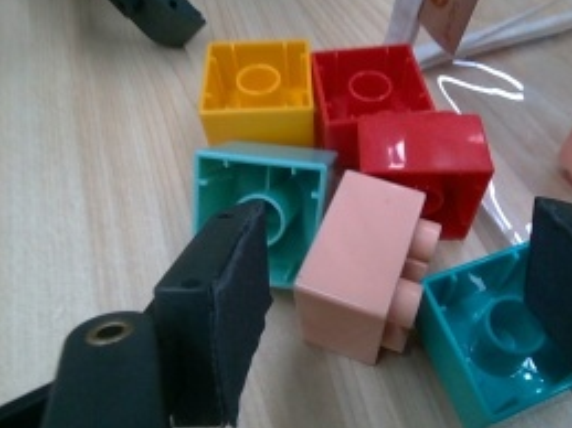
Operator: Need depth of the point at 286,413 from the camera.
a. 4.4 in b. 3.1 in
Robot: a.
Operator: Camera distance of the desk seen at 23,155?
a. 10.2 in b. 4.1 in c. 2.6 in d. 6.4 in
Robot: d.
Operator: Is it more than 9 in from the camera to the light teal block seen at 299,204?
a. Yes b. No
Robot: b.
Operator: Let me know the depth of the yellow block seen at 257,91.
a. 35.7 in b. 19.5 in c. 5.9 in d. 10.7 in
Robot: c.
Operator: How far is the dark teal block seen at 491,349 from where the picture was taken?
a. 3.7 in b. 5.6 in
Robot: a.
Operator: depth of the point at 89,34
a. 22.5 in b. 13.2 in c. 7.7 in
Robot: c.
